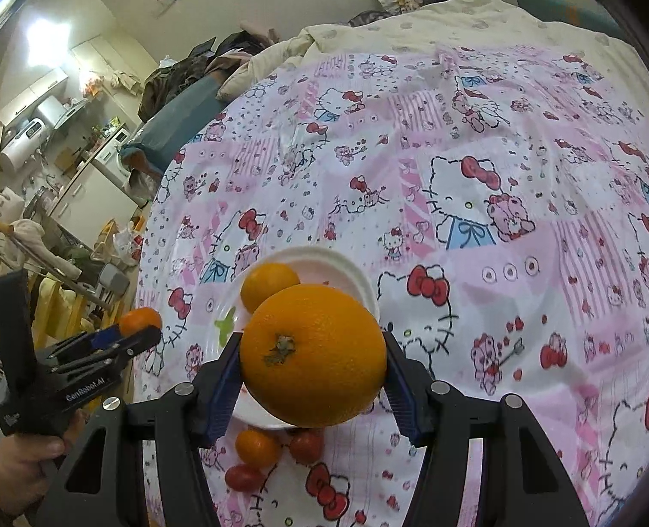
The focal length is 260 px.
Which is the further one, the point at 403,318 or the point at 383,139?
the point at 383,139

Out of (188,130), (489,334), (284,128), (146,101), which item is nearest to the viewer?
(489,334)

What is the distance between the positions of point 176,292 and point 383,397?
310 mm

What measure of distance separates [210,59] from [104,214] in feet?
6.686

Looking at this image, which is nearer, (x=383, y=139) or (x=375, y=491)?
(x=375, y=491)

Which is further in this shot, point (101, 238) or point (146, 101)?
point (101, 238)

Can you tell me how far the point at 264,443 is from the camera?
0.622 ft

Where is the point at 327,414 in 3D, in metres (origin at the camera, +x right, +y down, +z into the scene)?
(0.002, 0.056, 0.087)

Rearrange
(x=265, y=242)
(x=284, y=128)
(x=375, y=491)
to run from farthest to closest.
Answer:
(x=284, y=128), (x=265, y=242), (x=375, y=491)

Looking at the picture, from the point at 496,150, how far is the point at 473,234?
13.5cm

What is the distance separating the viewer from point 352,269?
0.262 meters

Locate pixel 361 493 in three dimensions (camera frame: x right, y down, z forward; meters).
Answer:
(0.033, 0.186, 0.153)

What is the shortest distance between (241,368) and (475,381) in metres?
0.187

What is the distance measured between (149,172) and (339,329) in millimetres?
573

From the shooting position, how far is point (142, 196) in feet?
2.393

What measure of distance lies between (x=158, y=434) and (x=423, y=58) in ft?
2.511

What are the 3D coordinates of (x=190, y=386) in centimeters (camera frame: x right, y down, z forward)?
(-4.3, 3.9, 7.0)

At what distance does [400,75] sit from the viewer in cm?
45.2

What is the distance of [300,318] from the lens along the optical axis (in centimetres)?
9.4

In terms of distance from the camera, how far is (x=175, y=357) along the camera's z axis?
29.1cm

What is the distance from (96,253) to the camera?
149.3 cm

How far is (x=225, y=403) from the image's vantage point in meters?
0.075

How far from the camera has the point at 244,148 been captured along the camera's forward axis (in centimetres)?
48.9
